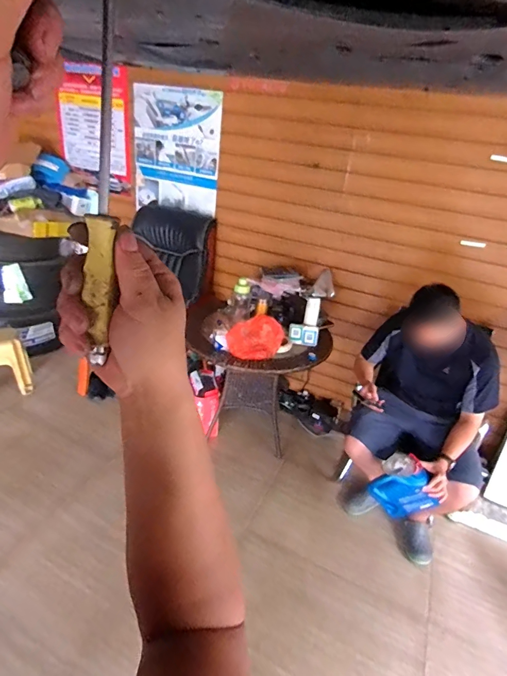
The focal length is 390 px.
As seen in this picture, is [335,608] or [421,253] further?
[421,253]

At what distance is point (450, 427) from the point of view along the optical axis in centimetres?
174.8

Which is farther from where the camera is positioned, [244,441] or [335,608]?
[244,441]

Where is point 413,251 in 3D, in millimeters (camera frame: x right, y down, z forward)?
(859, -466, 2101)

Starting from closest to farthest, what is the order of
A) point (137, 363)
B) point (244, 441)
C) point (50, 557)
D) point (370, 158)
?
point (137, 363)
point (50, 557)
point (370, 158)
point (244, 441)

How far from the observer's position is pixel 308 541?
6.189 ft

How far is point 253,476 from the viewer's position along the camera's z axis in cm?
233.2

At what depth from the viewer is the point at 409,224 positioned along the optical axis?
2070 millimetres

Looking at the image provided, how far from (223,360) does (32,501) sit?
116.1 cm

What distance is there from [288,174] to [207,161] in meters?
0.546

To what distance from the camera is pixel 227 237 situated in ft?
8.403

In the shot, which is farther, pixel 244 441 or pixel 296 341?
pixel 244 441

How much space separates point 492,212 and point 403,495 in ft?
4.611

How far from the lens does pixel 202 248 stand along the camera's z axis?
8.254ft

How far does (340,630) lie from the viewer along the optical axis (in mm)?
1644

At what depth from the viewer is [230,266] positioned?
261.3 cm

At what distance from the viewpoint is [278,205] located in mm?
2360

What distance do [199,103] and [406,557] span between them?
2684 millimetres

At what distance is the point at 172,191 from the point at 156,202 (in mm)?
137

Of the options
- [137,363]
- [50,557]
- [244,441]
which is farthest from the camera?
[244,441]

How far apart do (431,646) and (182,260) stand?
7.641 ft

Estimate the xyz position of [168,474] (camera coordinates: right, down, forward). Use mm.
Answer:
(-68, 109, 313)

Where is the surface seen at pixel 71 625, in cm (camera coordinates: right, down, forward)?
(-66.8, 105.6, 143.6)
